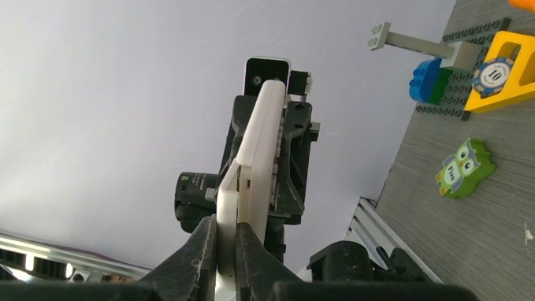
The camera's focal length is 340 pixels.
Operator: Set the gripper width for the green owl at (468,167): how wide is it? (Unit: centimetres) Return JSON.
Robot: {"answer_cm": 4.7}
